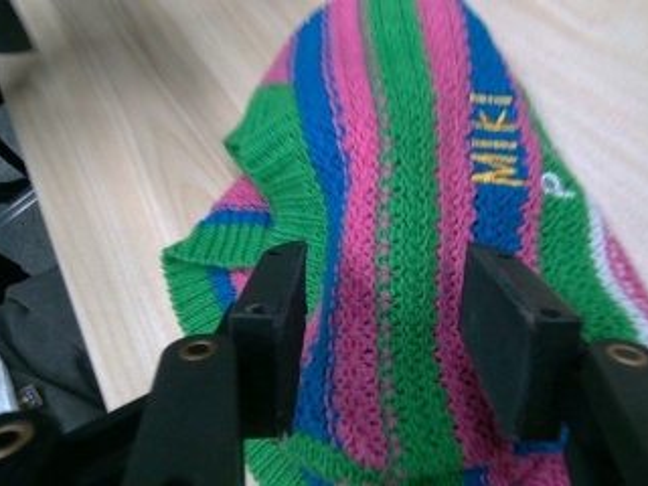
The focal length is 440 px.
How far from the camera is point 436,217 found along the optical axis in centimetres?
11.9

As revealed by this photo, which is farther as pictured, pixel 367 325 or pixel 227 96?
pixel 227 96

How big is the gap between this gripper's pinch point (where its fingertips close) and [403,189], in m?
0.03

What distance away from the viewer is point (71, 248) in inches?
8.02

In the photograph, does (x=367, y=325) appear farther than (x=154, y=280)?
No

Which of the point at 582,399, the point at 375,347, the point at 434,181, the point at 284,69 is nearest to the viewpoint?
the point at 582,399

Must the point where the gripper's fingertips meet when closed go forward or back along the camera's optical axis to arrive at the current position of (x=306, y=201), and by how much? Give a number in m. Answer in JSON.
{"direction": "forward", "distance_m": 0.024}

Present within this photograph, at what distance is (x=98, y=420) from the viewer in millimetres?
65

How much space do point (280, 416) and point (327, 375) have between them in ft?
0.09

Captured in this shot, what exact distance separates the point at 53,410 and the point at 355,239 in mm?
248

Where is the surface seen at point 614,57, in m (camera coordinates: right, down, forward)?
(0.103, -0.065, 0.150)

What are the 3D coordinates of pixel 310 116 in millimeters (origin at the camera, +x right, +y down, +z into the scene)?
(-4, -41, 142)

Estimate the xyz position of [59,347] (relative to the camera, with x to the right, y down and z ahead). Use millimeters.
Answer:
(-177, 70, 302)

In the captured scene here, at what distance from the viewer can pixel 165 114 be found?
0.704ft

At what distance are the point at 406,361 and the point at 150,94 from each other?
0.19m

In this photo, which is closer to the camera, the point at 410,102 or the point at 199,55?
the point at 410,102

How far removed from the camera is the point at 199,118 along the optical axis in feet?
0.68

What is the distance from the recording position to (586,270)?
103 mm

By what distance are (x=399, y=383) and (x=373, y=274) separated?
0.03m

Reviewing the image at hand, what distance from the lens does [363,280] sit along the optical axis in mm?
109

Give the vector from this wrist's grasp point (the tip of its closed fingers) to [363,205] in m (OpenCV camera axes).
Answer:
(-0.002, -0.017, 0.016)

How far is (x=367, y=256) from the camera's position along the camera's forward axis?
0.396ft

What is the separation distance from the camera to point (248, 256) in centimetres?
16.1

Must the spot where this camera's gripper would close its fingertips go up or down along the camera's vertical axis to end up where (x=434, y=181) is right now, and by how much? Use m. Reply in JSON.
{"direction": "up", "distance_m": 0.024}

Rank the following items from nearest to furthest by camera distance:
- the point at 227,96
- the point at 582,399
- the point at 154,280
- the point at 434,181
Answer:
the point at 582,399 → the point at 434,181 → the point at 154,280 → the point at 227,96

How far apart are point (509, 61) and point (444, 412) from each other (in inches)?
5.29

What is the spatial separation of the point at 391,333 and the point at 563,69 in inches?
4.86
